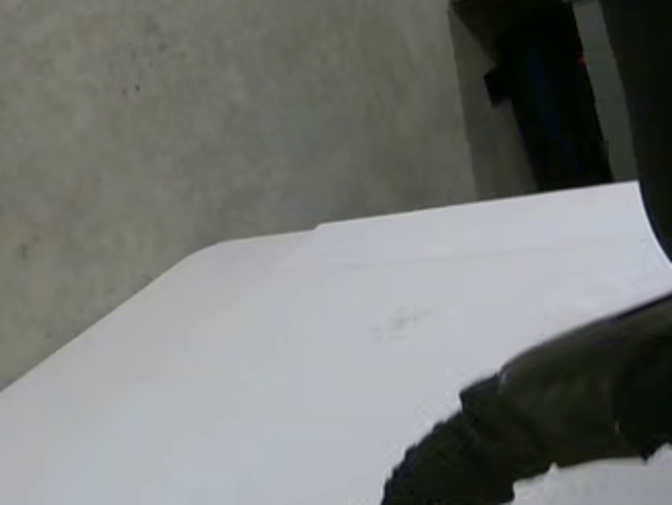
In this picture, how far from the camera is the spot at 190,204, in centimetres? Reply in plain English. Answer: The spot at 190,204 appears at a camera distance of 98.7 cm.
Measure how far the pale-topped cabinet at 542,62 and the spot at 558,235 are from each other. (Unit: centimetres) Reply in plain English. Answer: Straight-line distance, the pale-topped cabinet at 542,62 to the spot at 558,235: 134.5 cm.
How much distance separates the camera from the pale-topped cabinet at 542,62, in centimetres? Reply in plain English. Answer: Relative to the camera, the pale-topped cabinet at 542,62 sits at a depth of 189.1 cm.
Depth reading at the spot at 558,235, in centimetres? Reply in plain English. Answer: In this image, the depth of the spot at 558,235 is roughly 65.7 cm.
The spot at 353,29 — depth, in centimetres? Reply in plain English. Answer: From the viewpoint of this photo, the spot at 353,29 is 135.7 cm away.
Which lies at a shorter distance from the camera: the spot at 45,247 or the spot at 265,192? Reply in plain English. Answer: Of the spot at 265,192 and the spot at 45,247, the one nearer the lens is the spot at 45,247.
